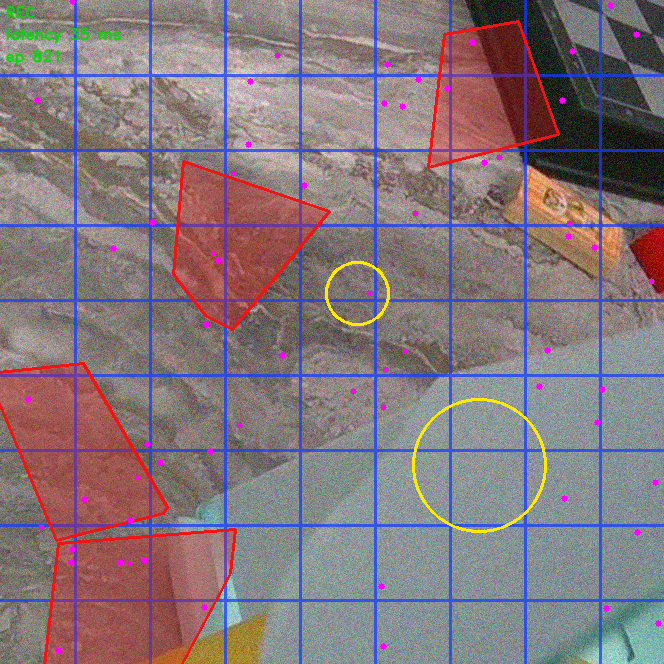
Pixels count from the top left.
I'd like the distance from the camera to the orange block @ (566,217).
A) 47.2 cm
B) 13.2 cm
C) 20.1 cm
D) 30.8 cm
D)
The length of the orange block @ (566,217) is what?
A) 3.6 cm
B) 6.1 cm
B)
